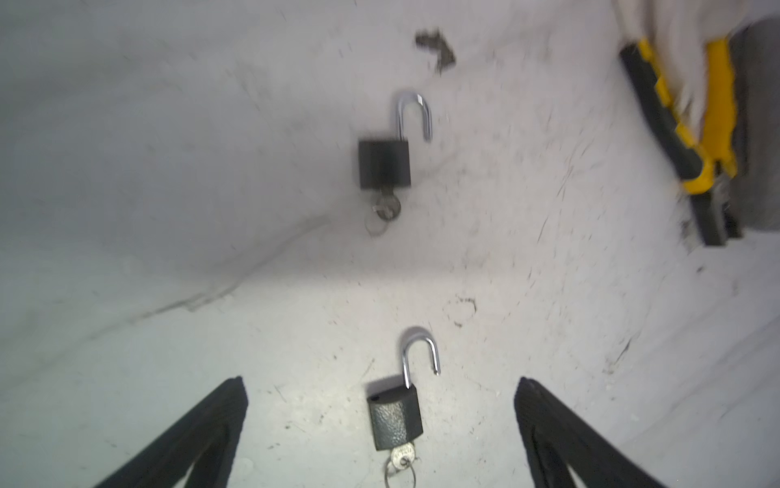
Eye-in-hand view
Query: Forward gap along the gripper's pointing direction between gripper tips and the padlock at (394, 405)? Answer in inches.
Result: 2.0
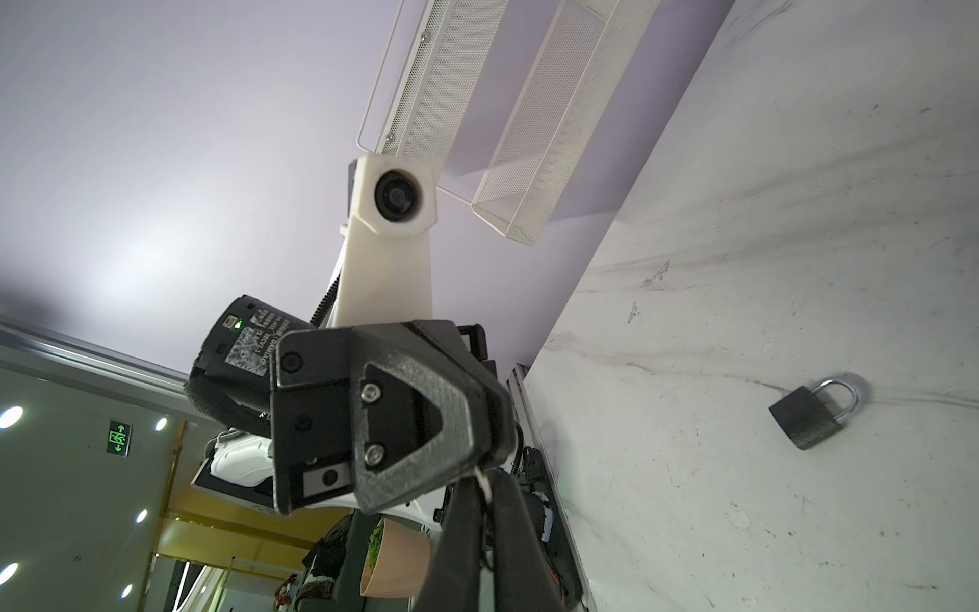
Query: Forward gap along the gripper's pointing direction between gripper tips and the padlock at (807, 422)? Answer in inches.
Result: 4.4
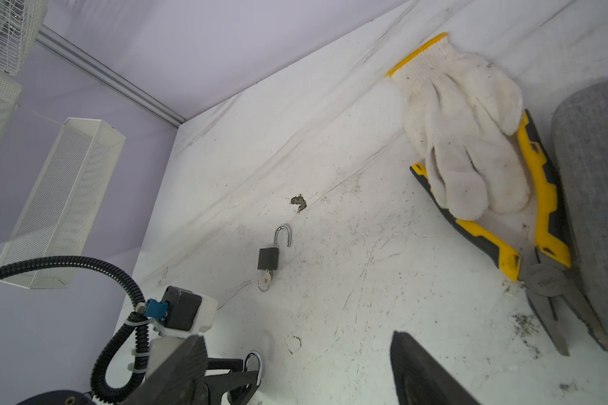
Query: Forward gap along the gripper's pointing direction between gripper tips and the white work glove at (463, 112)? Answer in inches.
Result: 7.3
